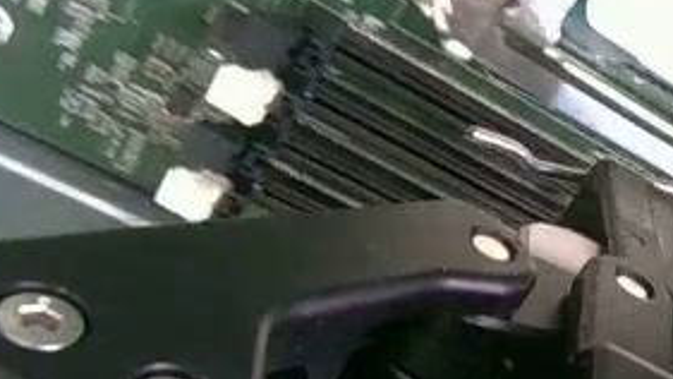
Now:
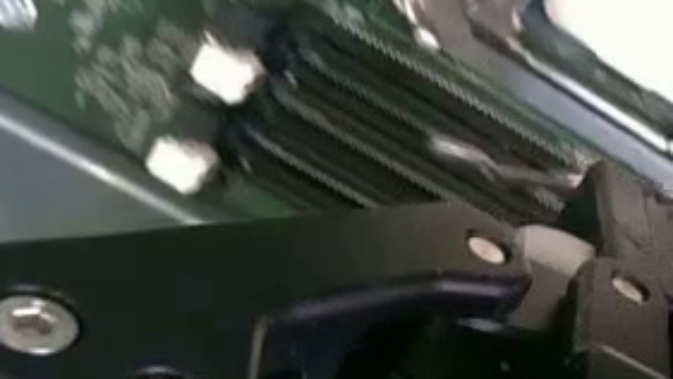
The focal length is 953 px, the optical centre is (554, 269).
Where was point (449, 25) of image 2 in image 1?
[480, 33]
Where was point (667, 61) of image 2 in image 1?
out of view
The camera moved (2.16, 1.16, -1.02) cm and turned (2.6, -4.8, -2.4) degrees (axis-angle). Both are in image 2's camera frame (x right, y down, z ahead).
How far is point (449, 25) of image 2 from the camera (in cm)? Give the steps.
In image 1: (480, 33)
Lens distortion: small
Without the rotation = (480, 33) rotated by (-2.6, 4.8, 2.4) degrees = (569, 78)
Shift in x = 569 - 449 = 120 px
Pixels from centre = 569 - 554 = 15 px
Depth = (focal length × move right - pixels from centre × move ahead) / shift = (953 × 2.16 - 15 × (-1.02)) / 120 = (2058.48 - (-15.3)) / 120 = 2073.78 / 120 = 17.3 cm
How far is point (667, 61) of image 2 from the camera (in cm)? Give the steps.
In image 1: out of view, so can't triangulate
Depth by eye ≈ 17.1 cm
